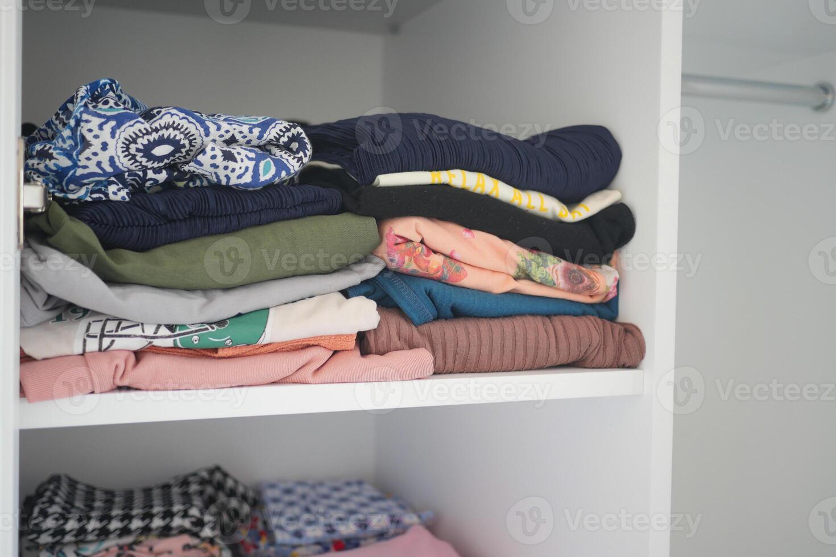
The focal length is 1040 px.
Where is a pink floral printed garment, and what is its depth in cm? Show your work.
Location: (487, 261)
Endpoints: (380, 235), (615, 290)
Apparent span = √((615 - 380)² + (290 - 235)²) = 241 px
Actual span ≈ 20.7 cm
Distance = focal length · actual span / apparent span = 1040 · 20.7 / 241 = 89.3 cm
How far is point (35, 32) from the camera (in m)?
1.210
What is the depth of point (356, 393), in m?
0.830
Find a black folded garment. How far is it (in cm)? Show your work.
Location: (487, 216)
Endpoints: (301, 176), (627, 241)
Apparent span = √((627 - 301)² + (241 - 176)²) = 332 px
Actual span ≈ 29.0 cm
Distance = focal length · actual span / apparent span = 1040 · 29.0 / 332 = 90.8 cm
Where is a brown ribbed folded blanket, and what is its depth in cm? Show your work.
Location: (508, 343)
Endpoints: (363, 337), (644, 345)
Apparent span = √((644 - 363)² + (345 - 337)²) = 281 px
Actual span ≈ 24.3 cm
Distance = focal length · actual span / apparent span = 1040 · 24.3 / 281 = 89.9 cm
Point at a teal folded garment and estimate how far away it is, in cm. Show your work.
Location: (466, 300)
Endpoints: (348, 290), (617, 312)
Apparent span = √((617 - 348)² + (312 - 290)²) = 270 px
Actual span ≈ 23.1 cm
Distance = focal length · actual span / apparent span = 1040 · 23.1 / 270 = 89.0 cm
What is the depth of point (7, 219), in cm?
69.2
